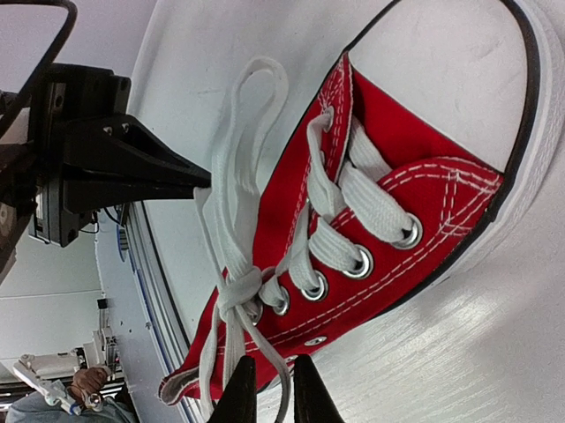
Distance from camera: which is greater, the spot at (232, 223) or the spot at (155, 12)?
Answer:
The spot at (155, 12)
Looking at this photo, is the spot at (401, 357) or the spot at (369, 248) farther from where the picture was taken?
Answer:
The spot at (401, 357)
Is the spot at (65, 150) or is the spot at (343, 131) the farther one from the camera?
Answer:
The spot at (65, 150)
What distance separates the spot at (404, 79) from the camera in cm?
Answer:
7.1 cm
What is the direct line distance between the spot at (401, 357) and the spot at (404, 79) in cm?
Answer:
11.3 cm
